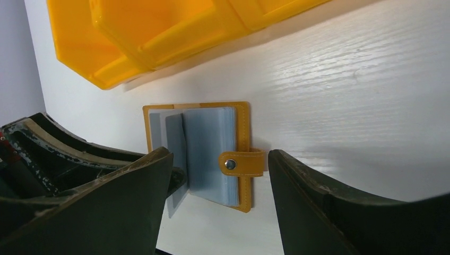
Question: side-to-side offset of the tan-orange card holder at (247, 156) from fingertips
A rough figure will do.
Answer: 23 millimeters right

Question: How far is the tan-orange card holder in front of your fingers, counting only the gripper's forward direction? A rough figure will do.
Answer: 23 millimeters

